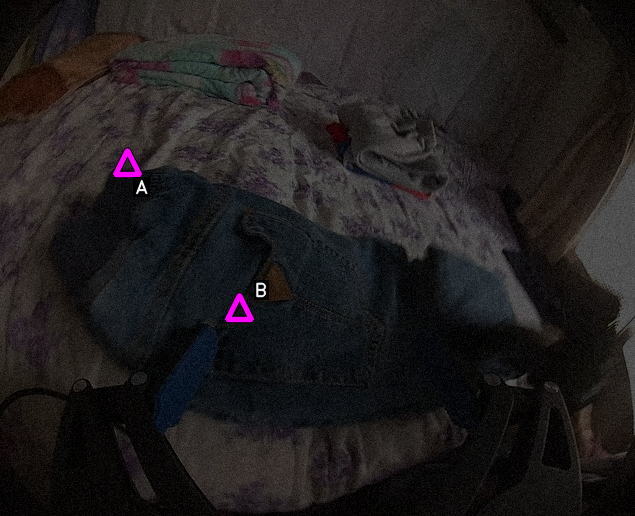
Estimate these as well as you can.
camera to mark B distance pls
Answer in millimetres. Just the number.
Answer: 118
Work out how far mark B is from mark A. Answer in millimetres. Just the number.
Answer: 211
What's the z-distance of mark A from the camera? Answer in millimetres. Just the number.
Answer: 181
